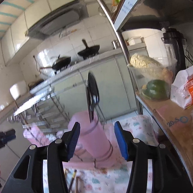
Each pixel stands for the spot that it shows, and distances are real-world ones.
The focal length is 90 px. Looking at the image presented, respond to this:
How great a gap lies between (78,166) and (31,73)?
1.88 m

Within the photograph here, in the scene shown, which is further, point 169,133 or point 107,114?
point 107,114

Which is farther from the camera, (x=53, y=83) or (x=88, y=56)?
(x=88, y=56)

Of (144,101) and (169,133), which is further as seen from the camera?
(144,101)

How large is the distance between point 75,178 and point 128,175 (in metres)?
0.15

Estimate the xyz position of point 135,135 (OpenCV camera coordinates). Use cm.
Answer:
(12.1, 12.0, 24.8)

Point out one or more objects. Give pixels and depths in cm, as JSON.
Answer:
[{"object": "pink cup", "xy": [92, 136], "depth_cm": 15.2}]

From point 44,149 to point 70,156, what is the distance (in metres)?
0.03

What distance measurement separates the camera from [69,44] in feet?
4.19

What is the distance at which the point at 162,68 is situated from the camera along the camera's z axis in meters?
0.30

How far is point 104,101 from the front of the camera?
1.03m

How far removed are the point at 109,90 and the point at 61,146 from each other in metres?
0.93

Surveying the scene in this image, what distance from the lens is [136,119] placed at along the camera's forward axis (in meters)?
0.30

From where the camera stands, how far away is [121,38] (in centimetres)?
38.3

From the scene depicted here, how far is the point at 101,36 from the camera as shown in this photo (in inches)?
47.97

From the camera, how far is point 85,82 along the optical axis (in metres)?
0.95

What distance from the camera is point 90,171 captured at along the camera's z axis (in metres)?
0.20

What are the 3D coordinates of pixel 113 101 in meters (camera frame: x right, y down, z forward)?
(0.199, 0.054, 1.029)
